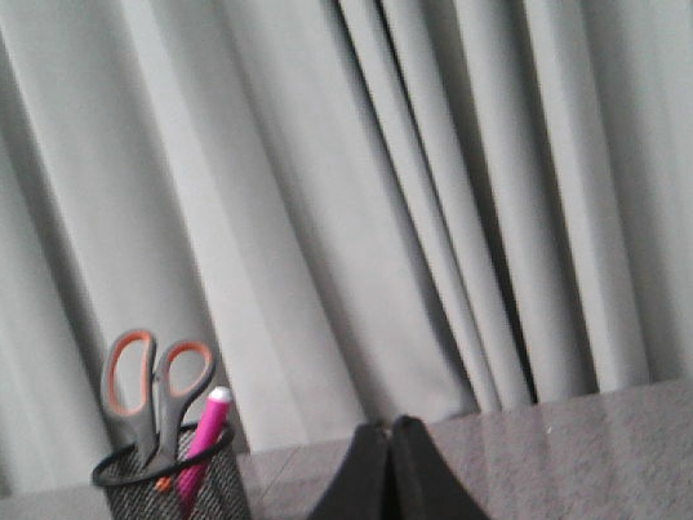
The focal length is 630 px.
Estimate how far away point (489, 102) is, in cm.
58.0
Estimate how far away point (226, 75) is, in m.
0.62
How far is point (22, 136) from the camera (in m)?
0.67
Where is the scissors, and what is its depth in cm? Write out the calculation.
Position in the image: (156, 450)
Opposite edges: (102, 376), (185, 413)
Span in the image = sqrt((185 - 102)**2 + (413 - 376)**2) = 91 px
Actual span ~ 6.4 cm
Depth = focal length * actual span / span in the image = 630 * 6.4 / 91 = 44.3 cm
